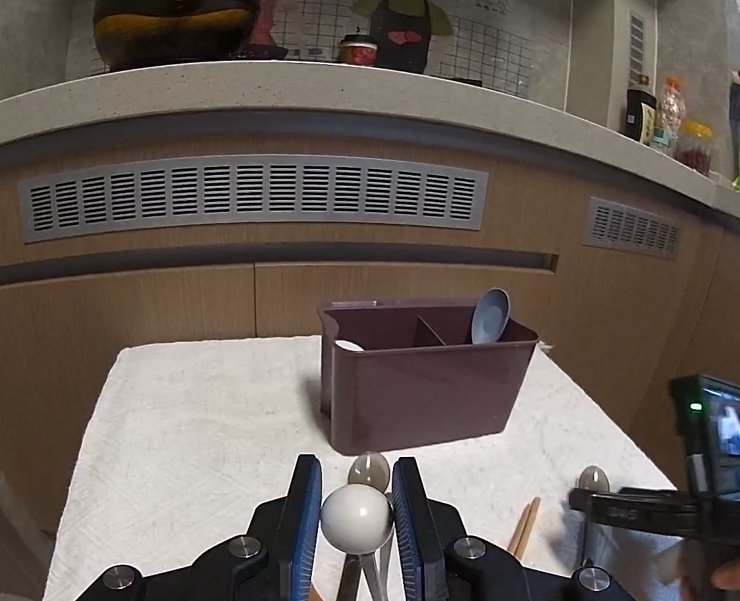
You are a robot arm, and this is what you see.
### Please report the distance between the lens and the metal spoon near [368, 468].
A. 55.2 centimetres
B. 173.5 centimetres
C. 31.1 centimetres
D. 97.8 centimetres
C

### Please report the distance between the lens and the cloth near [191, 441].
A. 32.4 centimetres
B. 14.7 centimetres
A

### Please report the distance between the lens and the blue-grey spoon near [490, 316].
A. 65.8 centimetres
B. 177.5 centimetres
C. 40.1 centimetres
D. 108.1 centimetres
C

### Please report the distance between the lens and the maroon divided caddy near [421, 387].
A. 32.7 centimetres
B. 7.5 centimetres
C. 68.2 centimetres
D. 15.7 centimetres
A

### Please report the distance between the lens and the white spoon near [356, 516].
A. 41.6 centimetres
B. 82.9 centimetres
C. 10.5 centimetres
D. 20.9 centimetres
C

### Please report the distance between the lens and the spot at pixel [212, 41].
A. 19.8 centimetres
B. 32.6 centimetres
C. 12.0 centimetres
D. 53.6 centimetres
D

